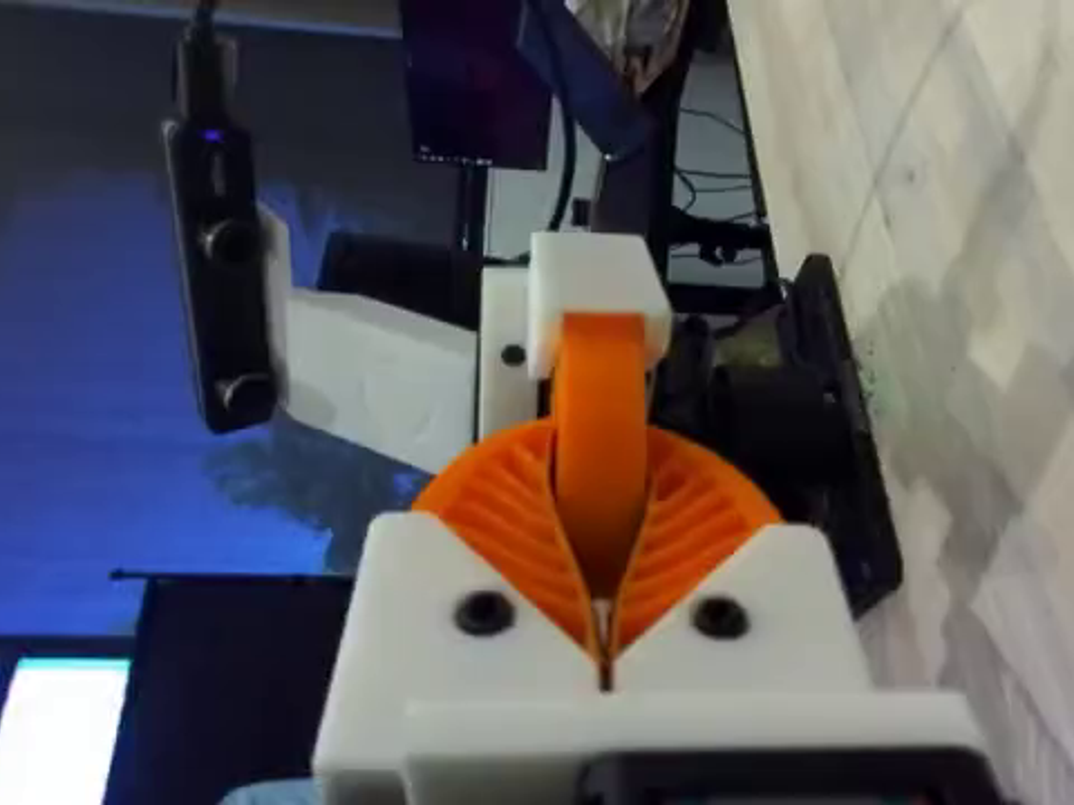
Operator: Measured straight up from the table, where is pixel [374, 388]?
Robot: 234 mm
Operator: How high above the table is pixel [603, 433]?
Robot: 179 mm
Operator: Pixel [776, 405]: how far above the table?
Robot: 50 mm
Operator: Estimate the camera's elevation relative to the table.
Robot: 197 mm
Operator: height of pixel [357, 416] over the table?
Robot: 241 mm
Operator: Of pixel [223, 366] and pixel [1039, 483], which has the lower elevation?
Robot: pixel [1039, 483]
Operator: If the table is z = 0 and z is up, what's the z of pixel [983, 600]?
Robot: 0 mm
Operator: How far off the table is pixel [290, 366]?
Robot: 269 mm
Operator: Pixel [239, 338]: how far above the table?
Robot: 288 mm
